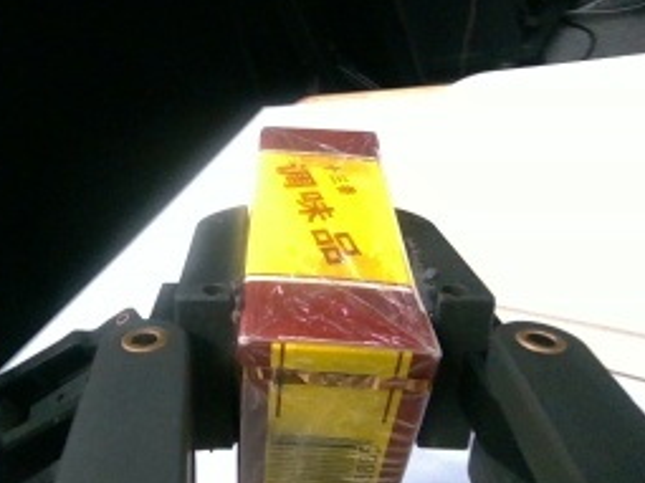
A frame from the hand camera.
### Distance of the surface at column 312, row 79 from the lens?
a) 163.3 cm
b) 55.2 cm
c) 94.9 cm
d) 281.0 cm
a

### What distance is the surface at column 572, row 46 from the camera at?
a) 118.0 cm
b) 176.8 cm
b

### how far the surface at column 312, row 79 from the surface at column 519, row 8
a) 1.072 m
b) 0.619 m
b

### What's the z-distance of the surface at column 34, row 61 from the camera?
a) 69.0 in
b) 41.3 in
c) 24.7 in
b

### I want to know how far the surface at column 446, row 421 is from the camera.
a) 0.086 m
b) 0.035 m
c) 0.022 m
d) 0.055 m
a

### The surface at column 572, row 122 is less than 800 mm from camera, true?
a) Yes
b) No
a

